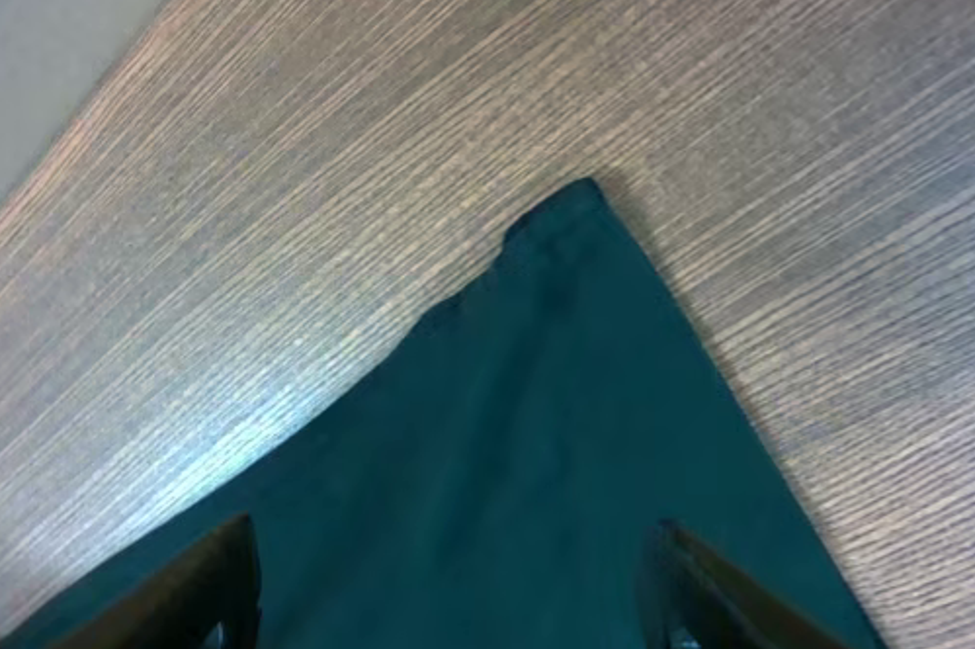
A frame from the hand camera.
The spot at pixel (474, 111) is zero inches above the table.
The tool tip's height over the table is five inches.
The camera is eight inches above the table.
